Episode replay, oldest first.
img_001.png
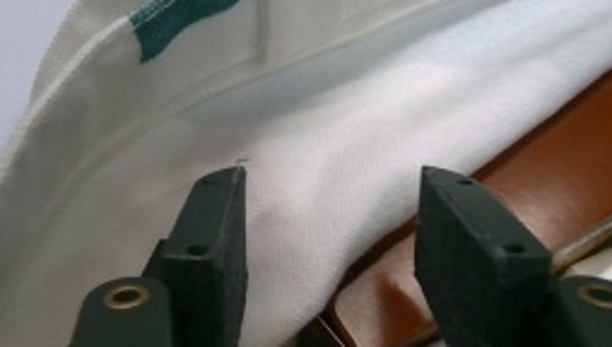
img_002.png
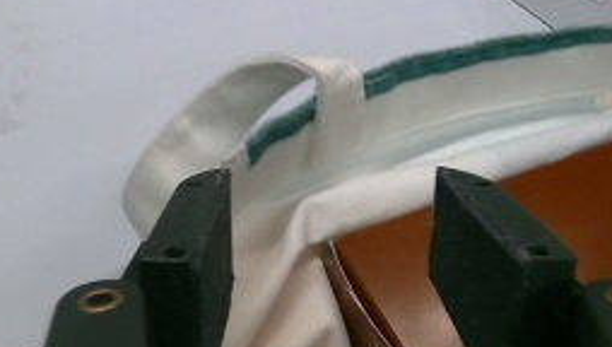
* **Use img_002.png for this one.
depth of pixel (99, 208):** 9 inches
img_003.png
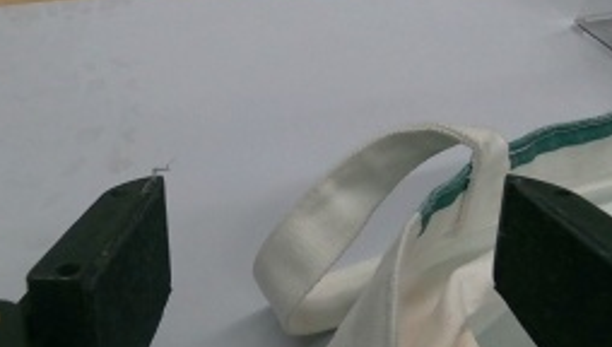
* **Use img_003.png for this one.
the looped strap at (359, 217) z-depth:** 7 inches
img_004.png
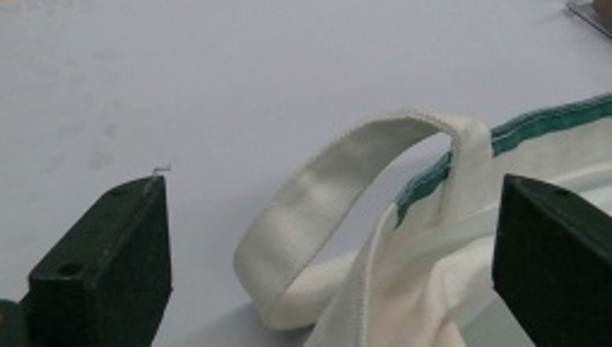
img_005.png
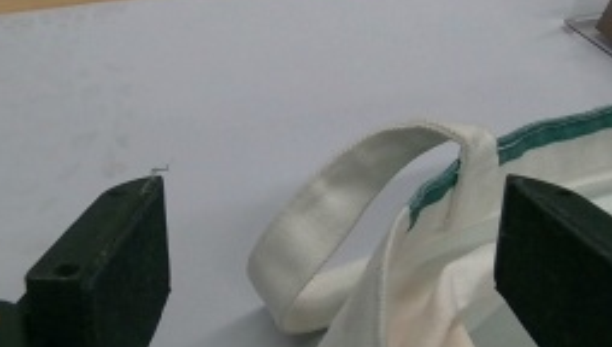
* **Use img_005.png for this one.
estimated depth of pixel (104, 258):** 3 inches
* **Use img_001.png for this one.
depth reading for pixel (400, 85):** 6 inches
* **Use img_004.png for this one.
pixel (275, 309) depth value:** 7 inches
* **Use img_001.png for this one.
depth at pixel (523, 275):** 3 inches
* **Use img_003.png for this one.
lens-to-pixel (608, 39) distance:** 16 inches
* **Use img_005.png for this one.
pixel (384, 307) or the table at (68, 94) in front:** pixel (384, 307)
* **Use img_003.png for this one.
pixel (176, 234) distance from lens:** 9 inches
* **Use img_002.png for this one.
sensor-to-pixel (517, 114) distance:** 9 inches
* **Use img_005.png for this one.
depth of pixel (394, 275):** 6 inches
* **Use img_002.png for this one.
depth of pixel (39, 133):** 10 inches
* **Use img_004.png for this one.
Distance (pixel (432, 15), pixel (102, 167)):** 10 inches
